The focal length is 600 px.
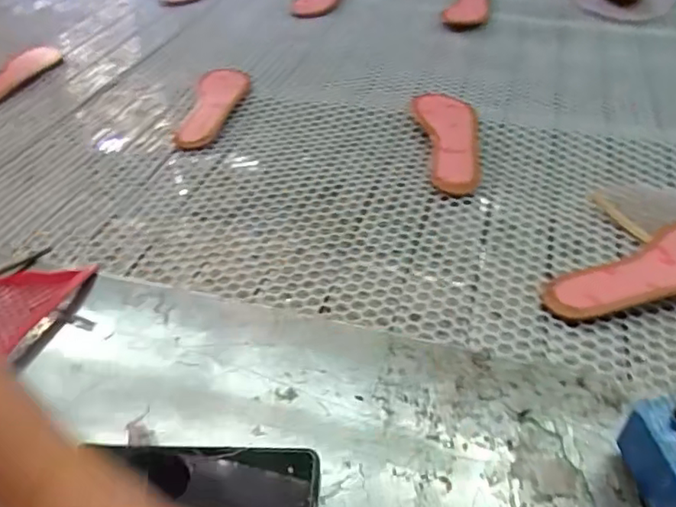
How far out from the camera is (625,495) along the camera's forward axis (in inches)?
14.81

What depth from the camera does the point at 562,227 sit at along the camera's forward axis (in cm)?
61.4

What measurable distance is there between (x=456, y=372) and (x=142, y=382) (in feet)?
0.77

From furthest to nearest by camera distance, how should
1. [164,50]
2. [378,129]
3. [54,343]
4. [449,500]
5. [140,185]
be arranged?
[164,50] → [378,129] → [140,185] → [54,343] → [449,500]

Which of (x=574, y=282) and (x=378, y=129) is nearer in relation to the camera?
(x=574, y=282)

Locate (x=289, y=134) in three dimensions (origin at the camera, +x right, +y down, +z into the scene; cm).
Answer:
(-6.2, -15.2, 76.6)

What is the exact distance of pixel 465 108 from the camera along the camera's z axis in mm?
769

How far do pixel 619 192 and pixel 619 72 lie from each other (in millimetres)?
321

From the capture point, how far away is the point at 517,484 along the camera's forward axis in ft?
1.26

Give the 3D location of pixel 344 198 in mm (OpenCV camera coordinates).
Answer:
(7, -60, 659)

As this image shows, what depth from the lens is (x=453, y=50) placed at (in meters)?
0.95

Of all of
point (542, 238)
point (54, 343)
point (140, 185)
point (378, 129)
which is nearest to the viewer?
point (54, 343)

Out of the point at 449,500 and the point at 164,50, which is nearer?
the point at 449,500

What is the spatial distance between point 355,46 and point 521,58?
27.3 centimetres

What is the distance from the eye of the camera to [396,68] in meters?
0.91

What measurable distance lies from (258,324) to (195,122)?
15.04 inches

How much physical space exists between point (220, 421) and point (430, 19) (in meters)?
0.86

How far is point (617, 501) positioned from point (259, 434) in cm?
23.7

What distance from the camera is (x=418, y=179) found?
693 mm

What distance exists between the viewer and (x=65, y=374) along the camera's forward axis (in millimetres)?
464

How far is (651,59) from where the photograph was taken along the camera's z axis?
89.0 centimetres

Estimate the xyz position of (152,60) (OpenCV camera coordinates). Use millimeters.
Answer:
(-302, -314, 974)

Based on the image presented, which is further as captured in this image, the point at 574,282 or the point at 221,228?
the point at 221,228
